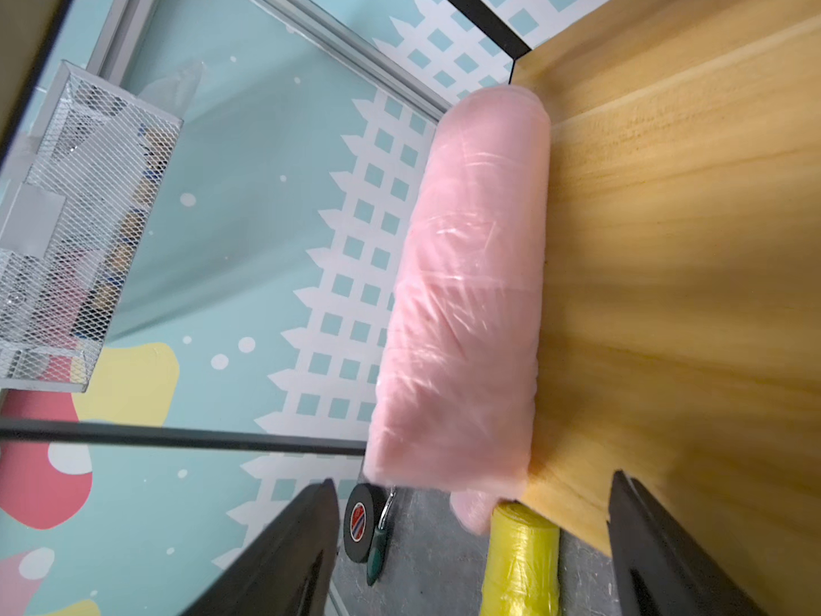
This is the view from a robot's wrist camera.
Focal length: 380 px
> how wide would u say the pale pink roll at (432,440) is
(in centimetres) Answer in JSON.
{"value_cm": 5.4}
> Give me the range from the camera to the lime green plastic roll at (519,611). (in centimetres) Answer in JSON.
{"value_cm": 27.5}
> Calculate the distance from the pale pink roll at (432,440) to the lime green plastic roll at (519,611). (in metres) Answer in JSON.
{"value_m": 0.234}
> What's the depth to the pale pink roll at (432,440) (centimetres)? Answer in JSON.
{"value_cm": 12.1}
